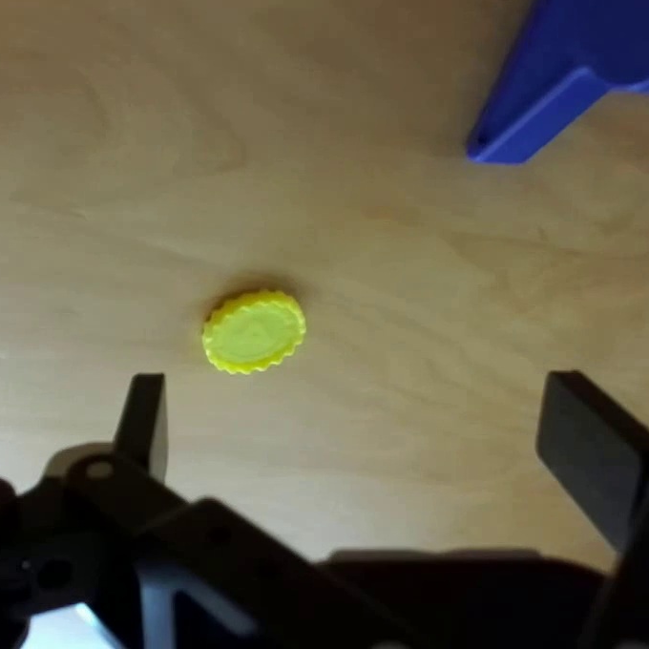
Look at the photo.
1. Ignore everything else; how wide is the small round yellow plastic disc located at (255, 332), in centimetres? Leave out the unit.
3.2
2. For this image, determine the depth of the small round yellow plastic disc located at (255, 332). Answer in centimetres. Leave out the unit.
20.9
